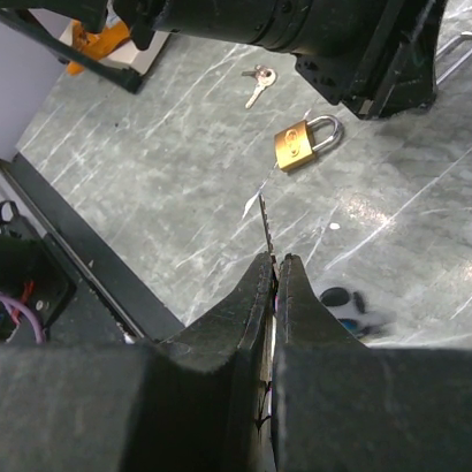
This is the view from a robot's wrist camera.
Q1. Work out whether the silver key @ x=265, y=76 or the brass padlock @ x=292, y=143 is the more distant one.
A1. silver key

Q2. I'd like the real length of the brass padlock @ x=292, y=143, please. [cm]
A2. 5.8

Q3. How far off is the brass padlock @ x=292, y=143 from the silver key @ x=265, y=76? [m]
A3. 0.102

